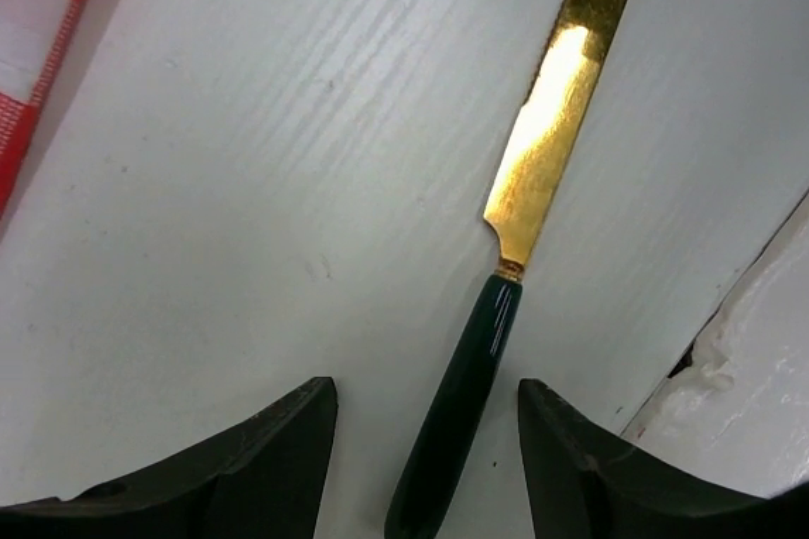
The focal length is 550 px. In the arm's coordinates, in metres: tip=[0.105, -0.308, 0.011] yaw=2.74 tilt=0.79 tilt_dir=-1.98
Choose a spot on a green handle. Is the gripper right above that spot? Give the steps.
Green handle: pixel (431, 474)
Spot straight below the gripper: (433, 387)
Error right in the image ≈ -0.001 m
Error up in the image ≈ -0.023 m
Image right, in the arm's axes = (cos(yaw), sin(yaw)) = (cos(2.74), sin(2.74)) = (-0.920, 0.391)
Image up, in the arm's axes = (-sin(yaw), cos(yaw)) = (-0.391, -0.920)
Move = error right · image right + error up · image up = -0.001 · (-0.920, 0.391) + (-0.023) · (-0.391, -0.920) = (0.010, 0.021) m
Goal = tip + move = (0.105, -0.308) + (0.010, 0.021) = (0.115, -0.287) m
Length of the move = √(0.010² + 0.021²) = 0.023 m
Lined up (within 0.02 m)? 0.023 ≥ 0.02, so no
